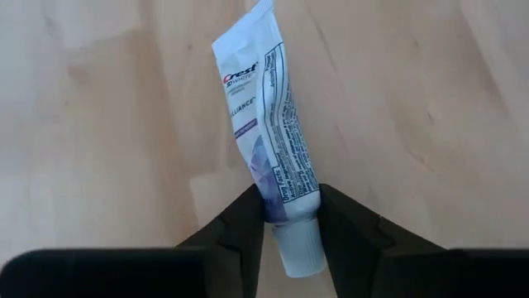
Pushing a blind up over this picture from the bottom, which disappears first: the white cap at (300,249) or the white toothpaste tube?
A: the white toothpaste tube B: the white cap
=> B
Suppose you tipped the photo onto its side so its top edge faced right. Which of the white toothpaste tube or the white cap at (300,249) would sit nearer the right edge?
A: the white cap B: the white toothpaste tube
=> B
